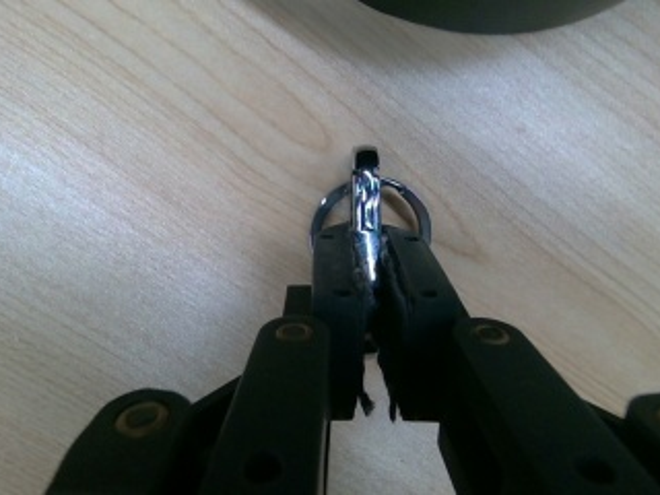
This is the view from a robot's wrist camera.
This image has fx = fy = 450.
- Looking at this photo, what's the depth of point (54,40)? [centimetres] A rough figure will do.
- 10 cm
- Please report the distance between the lens and point (217,229). [centimetres] A rough figure will do.
- 11 cm
- How far from point (613,27) is point (54,40)? [centimetres] A rough figure will do.
- 14 cm
